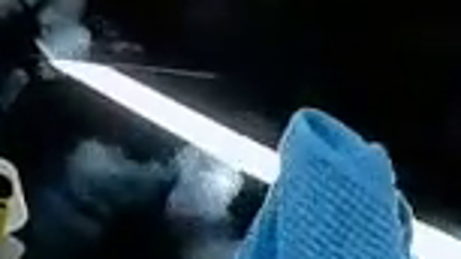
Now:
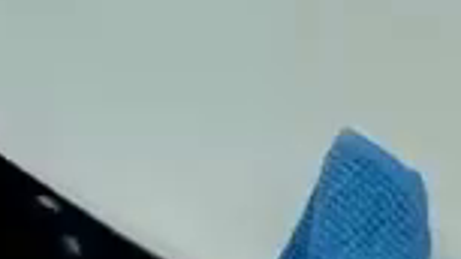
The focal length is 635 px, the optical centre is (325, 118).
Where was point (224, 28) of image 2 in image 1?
out of view
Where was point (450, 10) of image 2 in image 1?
out of view
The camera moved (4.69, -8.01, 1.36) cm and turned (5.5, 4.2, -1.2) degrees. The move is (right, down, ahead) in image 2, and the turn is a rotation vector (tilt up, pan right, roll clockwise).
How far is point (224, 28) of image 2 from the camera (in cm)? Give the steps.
In image 1: out of view, so can't triangulate
Estimated depth ≈ 23.2 cm
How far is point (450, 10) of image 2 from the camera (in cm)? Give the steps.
In image 1: out of view, so can't triangulate
Estimated depth ≈ 21.9 cm
